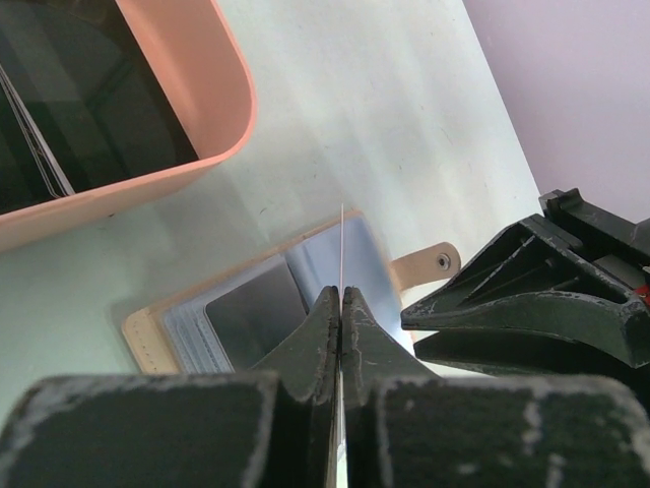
Please tell me the depth of the spot at pixel (8,229) as seen from the camera. Tell me briefly. Approximately 11.6 cm.
Give the depth of the spot at pixel (648,90) relative to the camera. Tell me briefly. About 51.3 cm from the camera.
How far is the spot at pixel (648,90) away from the spot at pixel (322,148)? Tell me briefly. Somewhere around 48.5 cm.
Could you estimate how far the spot at pixel (322,148) is from the camera? Tell me briefly. 27.0 cm.
How far do you reckon the spot at pixel (346,339) is from the spot at pixel (8,229)? Answer in a sentence. It's about 9.2 cm.
What is the distance between the camera and the spot at pixel (37,227)? Tell me briefly. Around 13.1 cm.
Estimate the real-world distance between the spot at pixel (37,227) and the spot at pixel (371,33). Answer in a sentence. My estimate is 30.2 cm.
Let me know the depth of the spot at pixel (472,282). Answer in a sentence. Its depth is about 21.9 cm.
